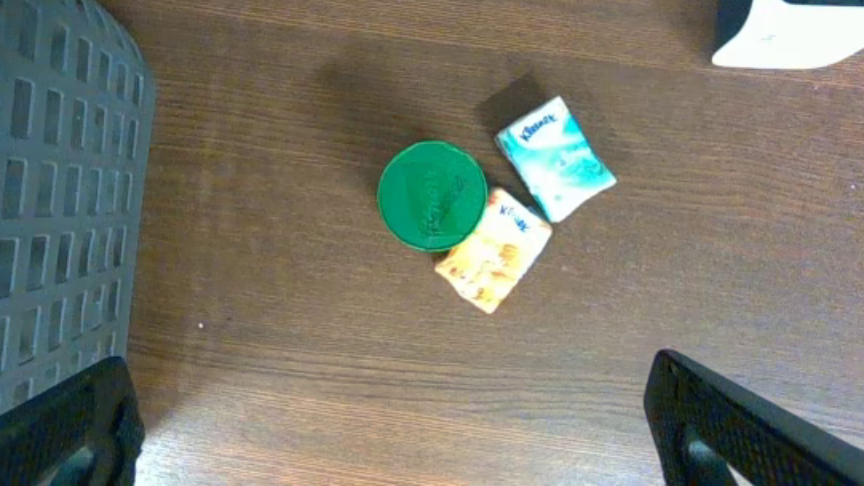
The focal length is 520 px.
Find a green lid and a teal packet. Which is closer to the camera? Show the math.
Green lid: at (433, 191), depth ~ 31.0 cm
Teal packet: at (543, 144), depth ~ 36.1 cm
Compare the depths: 31.0 < 36.1
Answer: green lid
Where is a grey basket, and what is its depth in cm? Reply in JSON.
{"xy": [18, 88], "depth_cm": 23.9}
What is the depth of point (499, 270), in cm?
36.5
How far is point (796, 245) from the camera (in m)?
0.38
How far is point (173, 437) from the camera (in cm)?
39.5
